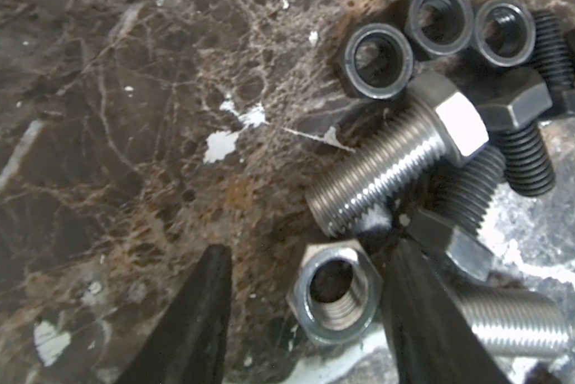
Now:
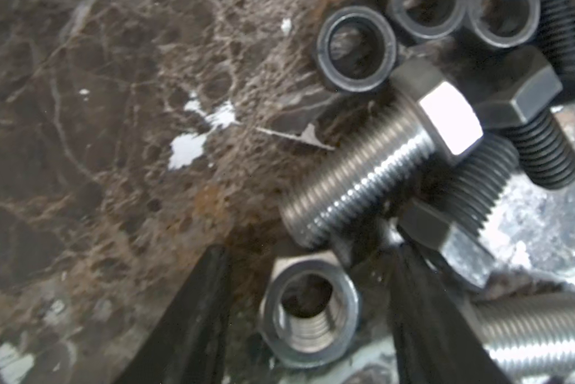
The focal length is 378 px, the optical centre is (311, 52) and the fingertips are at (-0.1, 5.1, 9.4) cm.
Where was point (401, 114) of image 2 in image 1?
[417, 119]
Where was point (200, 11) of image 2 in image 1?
[237, 20]
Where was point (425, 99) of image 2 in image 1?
[440, 106]
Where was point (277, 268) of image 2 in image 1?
[308, 253]
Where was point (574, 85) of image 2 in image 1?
[560, 102]
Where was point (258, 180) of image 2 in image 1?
[284, 176]
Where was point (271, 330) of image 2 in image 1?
[300, 310]
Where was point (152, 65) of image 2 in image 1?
[192, 67]
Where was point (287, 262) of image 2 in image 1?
[317, 247]
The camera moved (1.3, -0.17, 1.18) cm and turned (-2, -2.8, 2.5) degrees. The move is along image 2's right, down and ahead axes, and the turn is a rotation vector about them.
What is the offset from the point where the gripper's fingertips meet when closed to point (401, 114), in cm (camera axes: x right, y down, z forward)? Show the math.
In image 1: (417, 119)
Lens distortion: small
Corrected for the turn = (417, 119) rotated by (2, 2.8, -2.5) degrees = (439, 101)
Shift in x = 439 − 401 = 38 px
Pixels from centre = 439 − 311 = 128 px
Depth = (focal length × move right − pixels from centre × move ahead) / shift = (378 × 1.3 − 128 × 1.18) / 38 = (491.4 − 151.04) / 38 = 340.36 / 38 = 9.0 cm
Right of the camera = (x − centre x) × depth / focal length = (401 − 311) × 9.0 / 378 = 2.1 cm
Down from the camera = (y − centre y) × depth / focal length = (114 − 52) × 9.0 / 378 = 1.5 cm
From the fingertips = (right, down, depth) − fingertips = (2.1, 1.5, 9.0) − (-0.1, 5.1, 9.4) = (2.2, -3.6, -0.4) cm
Between the fingers? no
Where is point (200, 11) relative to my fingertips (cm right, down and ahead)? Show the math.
In image 1: (237, 20)
Lens distortion: small
Corrected for the turn = (237, 20) rotated by (2, 2.8, -2.5) degrees = (254, 10)
Shift in x = 254 − 200 = 54 px
Pixels from centre = 254 − 311 = -57 px
Depth = (focal length × move right − pixels from centre × move ahead) / shift = (378 × 1.3 − (-57) × 1.18) / 54 = (491.4 − (-67.26)) / 54 = 558.66 / 54 = 10.3 cm
Right of the camera = (x − centre x) × depth / focal length = (200 − 311) × 10.3 / 378 = -3.0 cm
Down from the camera = (y − centre y) × depth / focal length = (11 − 52) × 10.3 / 378 = -1.1 cm
From the fingertips = (right, down, depth) − fingertips = (-3.0, -1.1, 10.3) − (-0.1, 5.1, 9.4) = (-2.9, -6.2, 0.9) cm
Between the fingers? no
